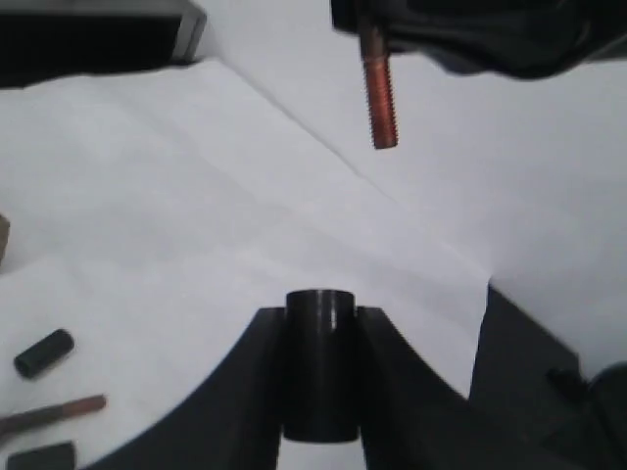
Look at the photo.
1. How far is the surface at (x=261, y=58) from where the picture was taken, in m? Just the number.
0.778
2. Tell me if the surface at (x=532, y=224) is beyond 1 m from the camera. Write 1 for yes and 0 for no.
0
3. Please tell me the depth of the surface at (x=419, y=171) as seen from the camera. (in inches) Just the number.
27.3
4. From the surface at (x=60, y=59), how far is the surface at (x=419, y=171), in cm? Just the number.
47.2
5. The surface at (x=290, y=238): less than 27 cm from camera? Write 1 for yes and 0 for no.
0
